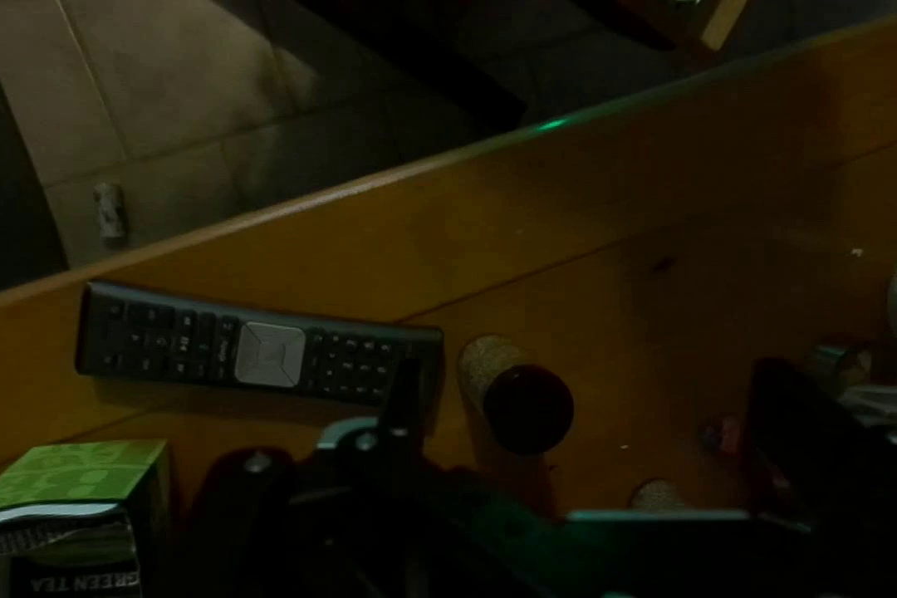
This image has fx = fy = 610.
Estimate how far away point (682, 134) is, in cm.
39.3
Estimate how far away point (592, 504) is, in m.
0.43
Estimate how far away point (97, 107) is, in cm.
110.7
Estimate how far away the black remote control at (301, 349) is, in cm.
32.3
